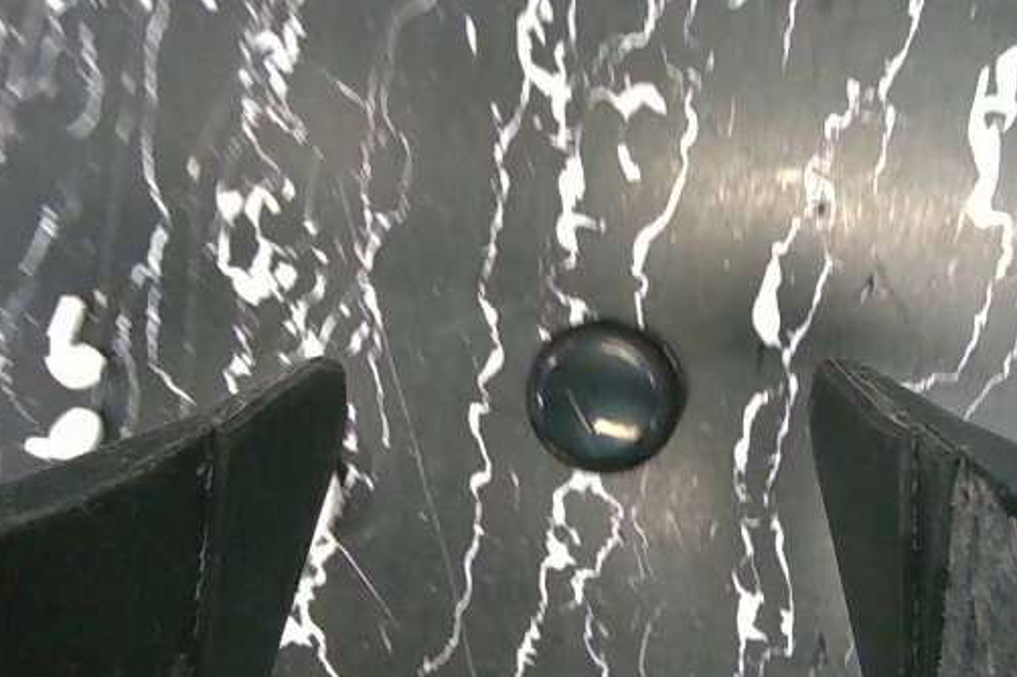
Prompt: Grasp planning: width of the black round knob at [606, 386] (millimeters)? Return JSON.
Response: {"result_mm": 47}

